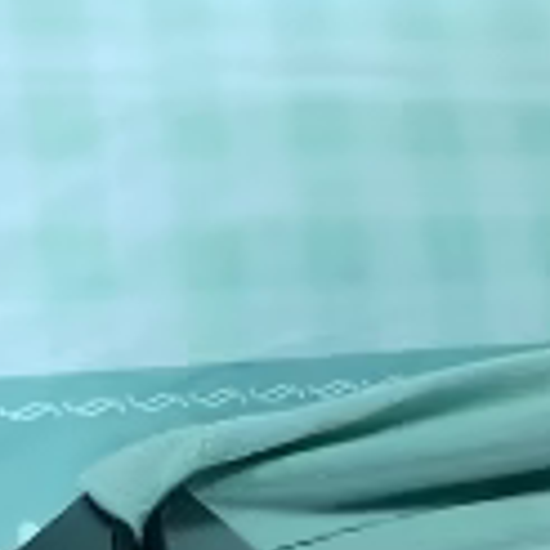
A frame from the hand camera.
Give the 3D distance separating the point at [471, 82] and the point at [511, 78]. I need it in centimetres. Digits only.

2.9

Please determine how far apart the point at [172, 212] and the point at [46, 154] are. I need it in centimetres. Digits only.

7.4

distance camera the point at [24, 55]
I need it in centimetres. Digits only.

58.5

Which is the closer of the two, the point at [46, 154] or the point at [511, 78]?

point at [46, 154]

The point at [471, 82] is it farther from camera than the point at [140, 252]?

yes

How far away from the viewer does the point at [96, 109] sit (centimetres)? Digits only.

59.0

